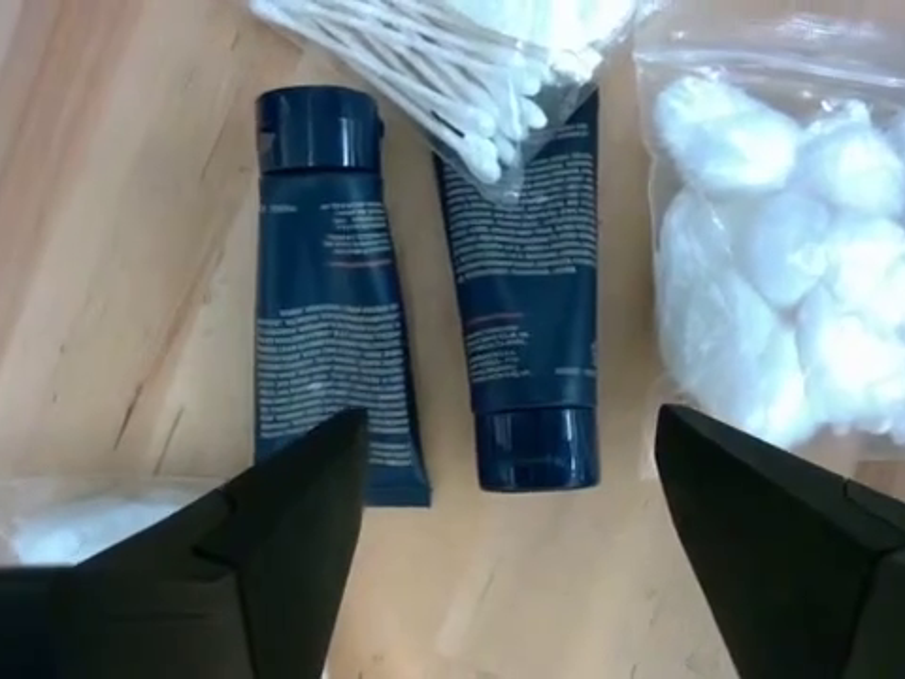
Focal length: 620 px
**Question:** How close are the fingertips to the dark tube @ <330, 361>, distance-wise? Reply in plain English.
**Answer:** Straight-line range from the fingertips to the dark tube @ <330, 361>: 0.058 m.

**Question:** Tell me the along-axis distance from the gripper's tips to the cap @ <317, 121>. Reply in plain English.
**Answer:** Along where the gripper points, the separation between its tips and the cap @ <317, 121> is 0.046 m.

**Question:** sideways move needed to align with the cap @ <317, 121>? Reply in plain English.
**Answer:** Measured left/right from the fingertips, the cap @ <317, 121> sits 0.044 m left.

